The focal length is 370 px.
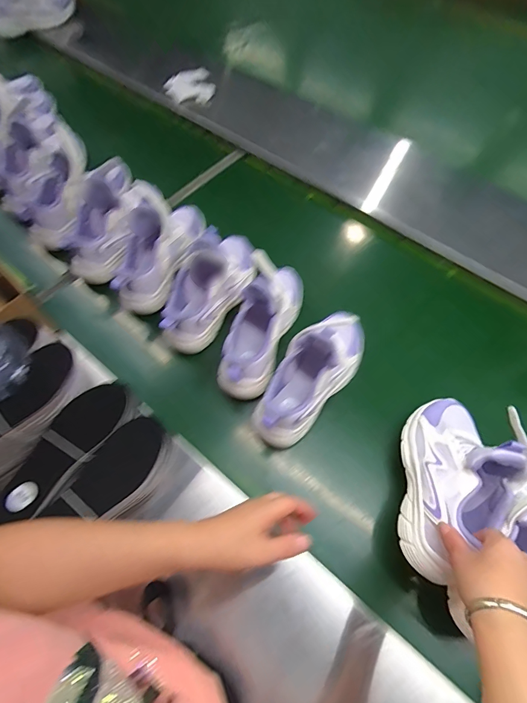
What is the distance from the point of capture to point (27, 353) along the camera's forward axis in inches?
19.25

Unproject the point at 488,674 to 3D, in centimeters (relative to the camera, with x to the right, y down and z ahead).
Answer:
(16.2, 23.3, 26.7)

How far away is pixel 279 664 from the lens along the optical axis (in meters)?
0.536

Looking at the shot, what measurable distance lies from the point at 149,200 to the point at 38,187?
24.3 cm

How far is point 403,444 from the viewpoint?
50.7cm

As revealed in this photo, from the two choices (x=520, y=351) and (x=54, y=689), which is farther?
(x=520, y=351)

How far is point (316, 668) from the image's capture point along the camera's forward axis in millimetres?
552

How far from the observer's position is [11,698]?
7.08 inches

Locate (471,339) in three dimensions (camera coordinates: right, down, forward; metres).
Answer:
(0.356, -0.020, 0.631)

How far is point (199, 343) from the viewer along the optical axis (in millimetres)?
606

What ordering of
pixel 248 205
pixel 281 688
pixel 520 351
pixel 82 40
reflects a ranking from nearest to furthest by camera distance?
pixel 281 688 < pixel 520 351 < pixel 248 205 < pixel 82 40

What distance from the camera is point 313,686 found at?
1.794 ft

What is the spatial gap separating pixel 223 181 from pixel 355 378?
0.550m

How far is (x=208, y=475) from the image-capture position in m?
0.542

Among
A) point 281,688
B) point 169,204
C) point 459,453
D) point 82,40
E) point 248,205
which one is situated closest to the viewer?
point 459,453

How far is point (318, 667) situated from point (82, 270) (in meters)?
0.748

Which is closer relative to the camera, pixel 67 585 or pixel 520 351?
pixel 67 585

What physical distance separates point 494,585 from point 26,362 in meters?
0.564

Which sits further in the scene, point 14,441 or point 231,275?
point 231,275

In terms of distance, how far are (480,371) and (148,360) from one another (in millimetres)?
557

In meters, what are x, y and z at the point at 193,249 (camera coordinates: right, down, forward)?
(-0.107, -0.156, 0.566)

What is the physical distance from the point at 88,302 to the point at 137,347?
0.152 metres

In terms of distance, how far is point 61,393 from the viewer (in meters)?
0.477
